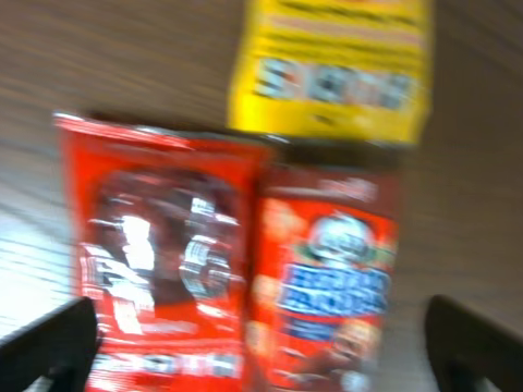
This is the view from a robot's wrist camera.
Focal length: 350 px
Query: How far apart are the fingertips and the red biscuit box near (330,273), in cm?
Result: 10.6 cm
Query: How much further along its pointing direction must the tool tip go to reach the level of the red packet near (156,250), in cm?
Result: 8.7 cm
Query: how far is the red packet near (156,250) off the gripper centerline, left or right, in cm?
Result: left 5.4 cm
